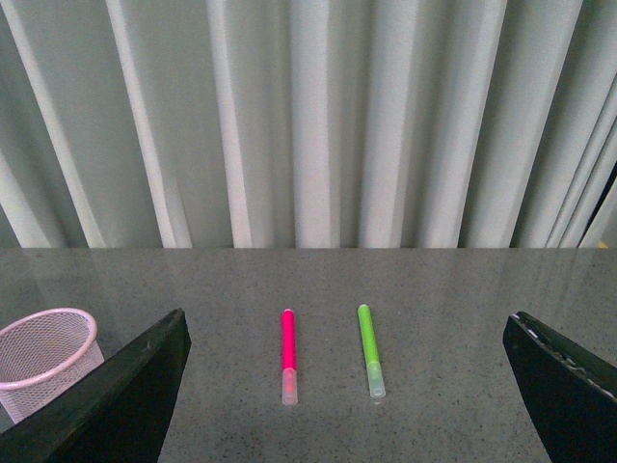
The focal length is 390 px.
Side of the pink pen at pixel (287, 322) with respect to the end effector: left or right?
Left
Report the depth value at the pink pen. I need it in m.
0.477 metres
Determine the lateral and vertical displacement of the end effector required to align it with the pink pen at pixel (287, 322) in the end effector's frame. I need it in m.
0.035 metres to the left, 0.262 metres down
